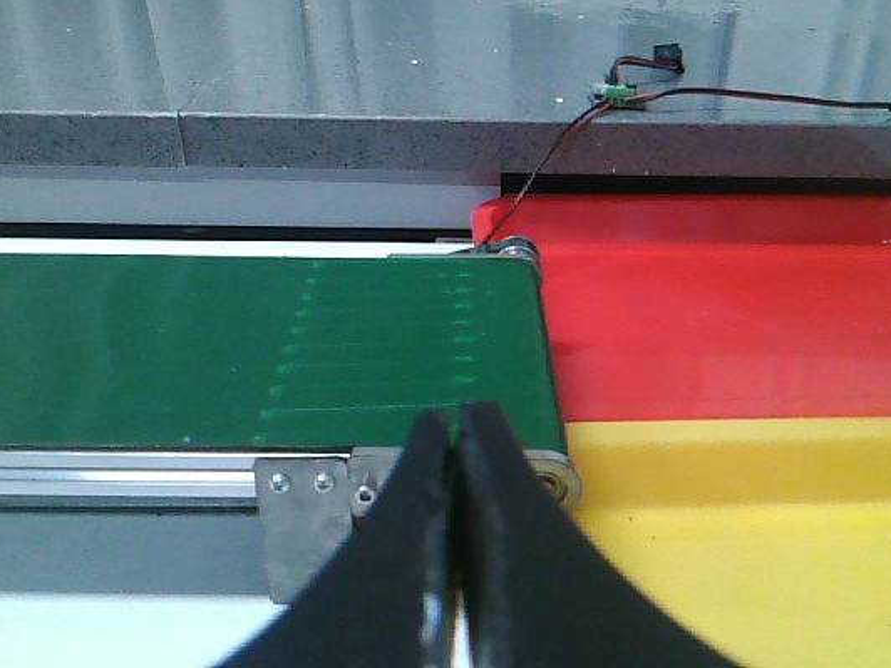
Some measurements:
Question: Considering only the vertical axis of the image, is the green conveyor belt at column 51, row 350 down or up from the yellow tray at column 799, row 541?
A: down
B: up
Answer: B

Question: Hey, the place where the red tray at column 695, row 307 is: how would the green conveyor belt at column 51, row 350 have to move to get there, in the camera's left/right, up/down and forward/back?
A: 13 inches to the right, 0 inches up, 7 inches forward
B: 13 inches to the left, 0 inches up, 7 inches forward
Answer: A

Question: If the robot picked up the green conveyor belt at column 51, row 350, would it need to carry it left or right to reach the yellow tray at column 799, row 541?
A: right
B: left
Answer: A

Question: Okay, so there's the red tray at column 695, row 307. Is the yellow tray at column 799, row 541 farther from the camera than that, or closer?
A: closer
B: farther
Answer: A

